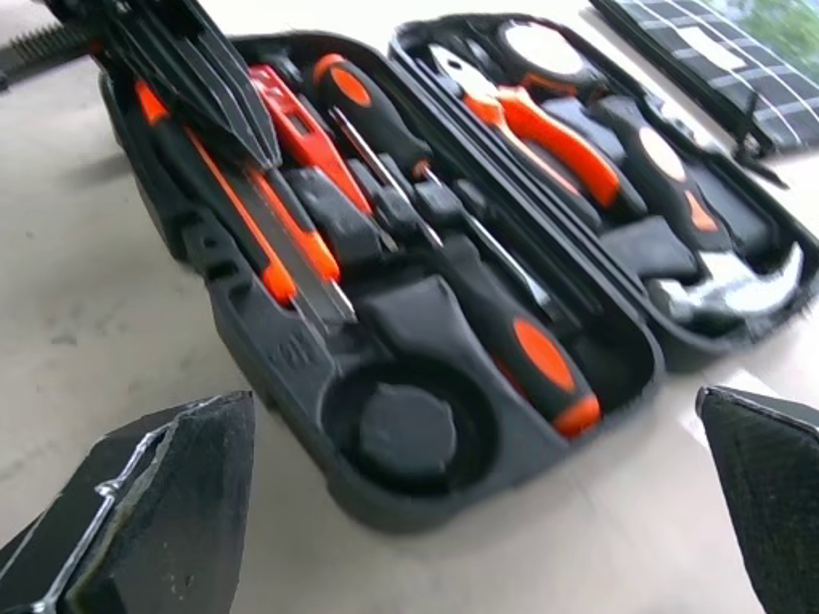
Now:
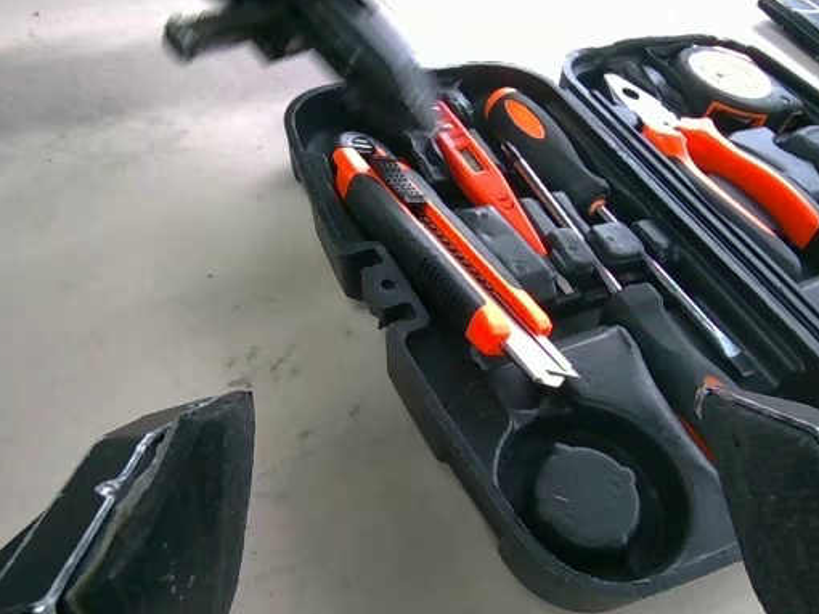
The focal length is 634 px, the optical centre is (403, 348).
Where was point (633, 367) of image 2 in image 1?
[450, 313]
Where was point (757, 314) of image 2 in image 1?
[561, 262]
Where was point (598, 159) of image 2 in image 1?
[421, 125]
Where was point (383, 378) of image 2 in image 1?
[210, 332]
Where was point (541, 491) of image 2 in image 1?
[365, 428]
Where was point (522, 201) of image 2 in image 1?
[348, 163]
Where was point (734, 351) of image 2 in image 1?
[544, 297]
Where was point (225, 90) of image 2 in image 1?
hidden
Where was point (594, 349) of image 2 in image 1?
[415, 299]
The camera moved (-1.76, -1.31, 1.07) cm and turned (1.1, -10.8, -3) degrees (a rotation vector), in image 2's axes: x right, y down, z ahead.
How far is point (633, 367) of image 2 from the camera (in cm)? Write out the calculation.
Match in image 1: (450, 313)
Lens distortion: small
With the camera's turn undone = (450, 313) rotated by (-1.1, 10.8, 3) degrees = (575, 330)
Shift in x = 575 − 633 = -58 px
Pixels from centre = 575 − 403 = 172 px
Depth = (focal length × move right − pixels from centre × move ahead) / shift = (634 × (-1.76) − 172 × 1.07) / (-58) = (-1115.84 − 184.04) / (-58) = -1299.88 / (-58) = 22.4 cm
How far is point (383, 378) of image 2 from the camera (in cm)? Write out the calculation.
Match in image 1: (210, 332)
Lens distortion: small
With the camera's turn undone = (210, 332) rotated by (-1.1, 10.8, 3) degrees = (336, 338)
Shift in x = 336 − 383 = -47 px
Pixels from centre = 336 − 403 = -67 px
Depth = (focal length × move right − pixels from centre × move ahead) / shift = (634 × (-1.76) − (-67) × 1.07) / (-47) = (-1115.84 − (-71.69)) / (-47) = -1044.15 / (-47) = 22.2 cm
